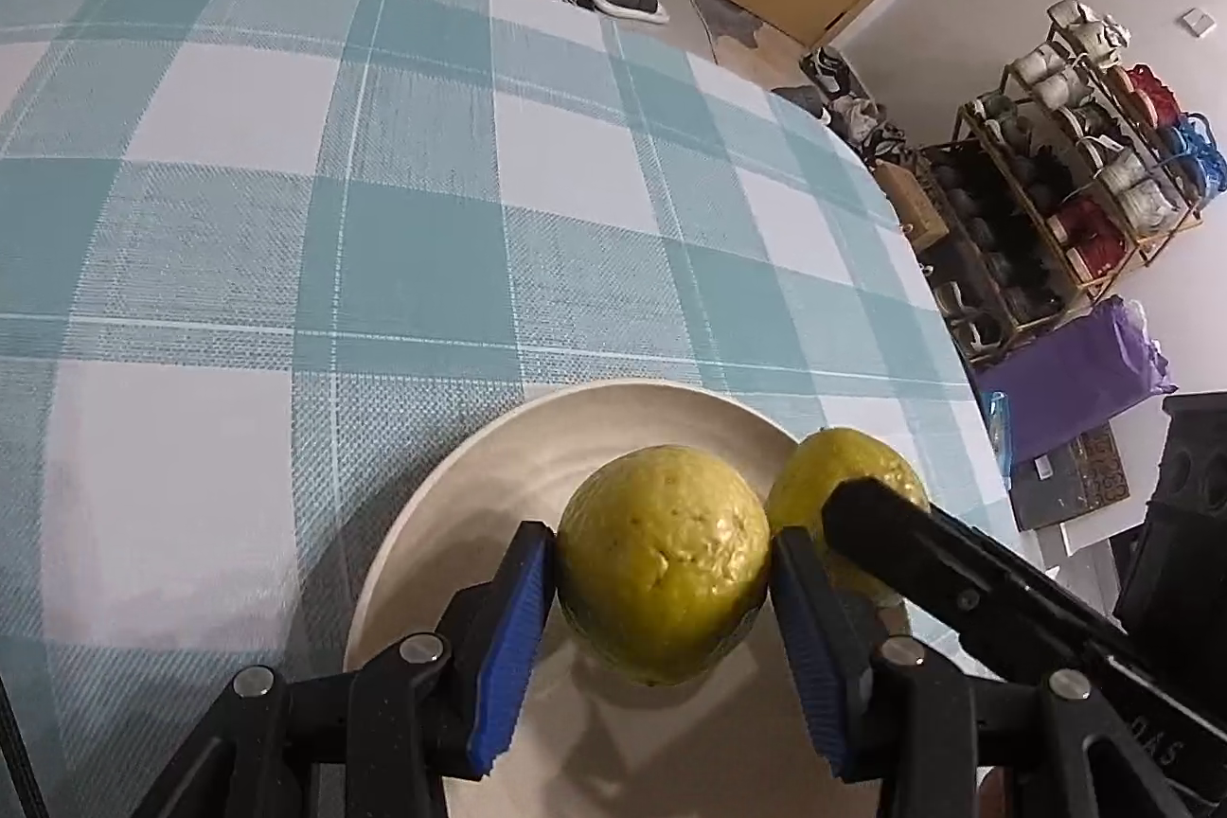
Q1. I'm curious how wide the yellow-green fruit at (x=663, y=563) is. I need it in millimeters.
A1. About 47 mm.

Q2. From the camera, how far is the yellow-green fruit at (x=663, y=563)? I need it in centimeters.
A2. About 10.4 cm.

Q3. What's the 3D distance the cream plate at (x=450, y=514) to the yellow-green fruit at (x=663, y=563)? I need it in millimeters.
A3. About 60 mm.

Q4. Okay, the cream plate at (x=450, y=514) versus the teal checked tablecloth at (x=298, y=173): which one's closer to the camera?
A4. The cream plate.

